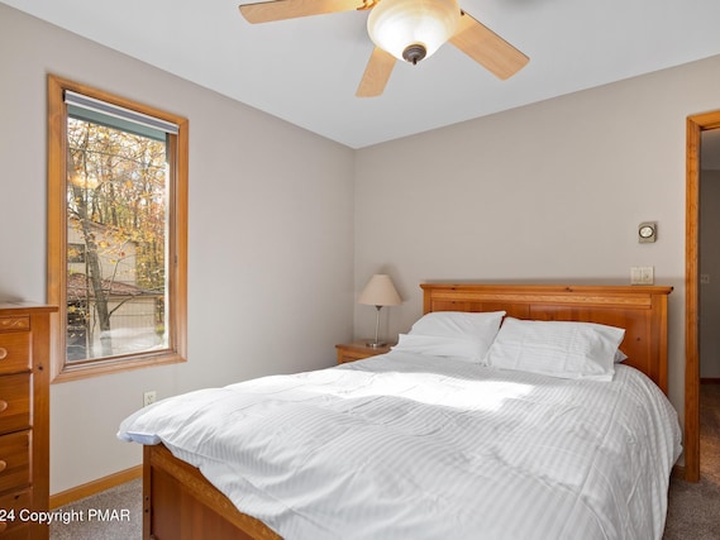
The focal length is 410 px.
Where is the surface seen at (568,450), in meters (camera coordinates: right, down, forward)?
(0.60, 0.52, 1.15)

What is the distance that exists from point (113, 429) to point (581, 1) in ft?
10.6

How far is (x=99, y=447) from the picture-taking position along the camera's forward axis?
2.28 metres

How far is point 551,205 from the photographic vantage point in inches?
112

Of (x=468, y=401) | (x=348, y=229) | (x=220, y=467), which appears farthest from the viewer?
(x=348, y=229)

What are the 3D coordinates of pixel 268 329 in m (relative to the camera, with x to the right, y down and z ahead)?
(-0.70, 0.46, 3.19)

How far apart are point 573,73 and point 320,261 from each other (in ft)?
7.66

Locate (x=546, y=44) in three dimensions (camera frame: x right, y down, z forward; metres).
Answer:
(1.01, -1.22, 2.18)

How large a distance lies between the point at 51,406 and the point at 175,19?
6.69ft

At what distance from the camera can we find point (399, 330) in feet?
12.0

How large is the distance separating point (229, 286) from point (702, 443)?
3502mm

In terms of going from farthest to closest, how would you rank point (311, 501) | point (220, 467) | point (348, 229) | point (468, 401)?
point (348, 229) → point (468, 401) → point (220, 467) → point (311, 501)

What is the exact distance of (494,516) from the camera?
2.80 ft

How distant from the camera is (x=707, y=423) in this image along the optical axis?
3186 mm

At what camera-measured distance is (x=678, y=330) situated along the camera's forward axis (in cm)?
236

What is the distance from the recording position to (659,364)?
7.64 feet

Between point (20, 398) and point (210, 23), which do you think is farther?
point (210, 23)

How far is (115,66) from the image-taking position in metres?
2.34

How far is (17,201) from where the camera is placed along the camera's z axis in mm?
2022

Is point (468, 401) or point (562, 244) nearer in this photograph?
point (468, 401)

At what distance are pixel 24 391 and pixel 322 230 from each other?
2.37m

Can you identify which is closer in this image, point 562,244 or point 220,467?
point 220,467

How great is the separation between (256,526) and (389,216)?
2.86 m
